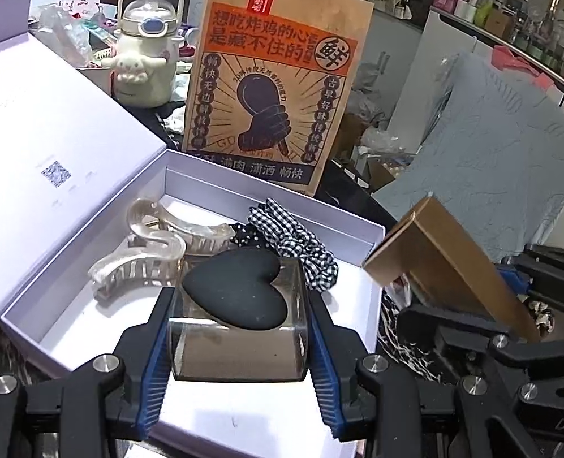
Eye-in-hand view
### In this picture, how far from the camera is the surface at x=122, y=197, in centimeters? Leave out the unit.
26.1

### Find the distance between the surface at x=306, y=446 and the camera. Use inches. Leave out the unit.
8.1

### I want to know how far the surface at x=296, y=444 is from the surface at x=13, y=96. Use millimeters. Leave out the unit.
357

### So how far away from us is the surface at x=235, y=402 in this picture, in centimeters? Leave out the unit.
21.7

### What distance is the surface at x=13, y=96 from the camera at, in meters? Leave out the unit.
0.217

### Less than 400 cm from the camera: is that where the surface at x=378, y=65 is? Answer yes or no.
yes

